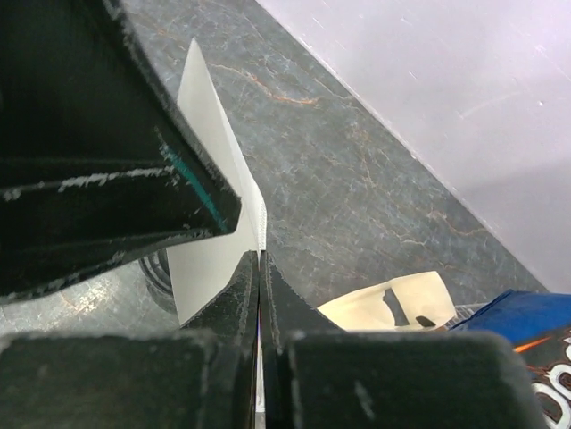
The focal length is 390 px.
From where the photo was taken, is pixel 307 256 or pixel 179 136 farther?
pixel 307 256

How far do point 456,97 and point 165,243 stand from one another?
0.538 meters

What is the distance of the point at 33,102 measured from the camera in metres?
0.073

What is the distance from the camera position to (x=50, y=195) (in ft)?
0.263

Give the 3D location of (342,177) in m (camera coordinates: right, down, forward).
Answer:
(0.086, -0.057, 0.595)

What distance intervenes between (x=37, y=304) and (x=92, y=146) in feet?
1.427

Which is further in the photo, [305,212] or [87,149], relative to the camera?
[305,212]

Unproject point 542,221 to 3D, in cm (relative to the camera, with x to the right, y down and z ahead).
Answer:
(37.3, 1.0, 57.5)

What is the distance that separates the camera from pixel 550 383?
0.284m

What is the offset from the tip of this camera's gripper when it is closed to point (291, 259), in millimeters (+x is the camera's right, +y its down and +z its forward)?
(18, 44, 382)

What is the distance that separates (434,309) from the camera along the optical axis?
17.23 inches

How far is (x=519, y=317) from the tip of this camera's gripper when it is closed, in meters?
0.291

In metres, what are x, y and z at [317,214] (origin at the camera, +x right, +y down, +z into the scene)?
(0.045, 0.001, 0.563)

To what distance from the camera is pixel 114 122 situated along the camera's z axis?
0.283 ft

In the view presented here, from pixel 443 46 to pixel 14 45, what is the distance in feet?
1.789

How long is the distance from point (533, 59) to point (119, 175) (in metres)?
0.513

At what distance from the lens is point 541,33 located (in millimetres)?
432

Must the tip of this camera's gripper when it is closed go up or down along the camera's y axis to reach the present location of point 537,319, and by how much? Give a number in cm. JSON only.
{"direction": "down", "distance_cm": 6.9}

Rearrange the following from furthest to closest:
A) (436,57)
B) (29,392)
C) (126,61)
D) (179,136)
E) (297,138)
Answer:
(297,138), (436,57), (179,136), (126,61), (29,392)

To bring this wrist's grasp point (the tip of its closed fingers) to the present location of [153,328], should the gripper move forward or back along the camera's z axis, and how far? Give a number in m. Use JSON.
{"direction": "forward", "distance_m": 0.305}

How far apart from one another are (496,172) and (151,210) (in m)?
0.585

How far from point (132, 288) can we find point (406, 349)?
1.566 ft

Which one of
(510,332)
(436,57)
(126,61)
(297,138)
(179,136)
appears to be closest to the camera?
(126,61)

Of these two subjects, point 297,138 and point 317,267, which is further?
point 297,138

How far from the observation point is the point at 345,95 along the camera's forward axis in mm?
646

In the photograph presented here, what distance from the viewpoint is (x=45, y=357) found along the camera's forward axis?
0.104 ft

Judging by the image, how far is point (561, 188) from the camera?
1.727 ft
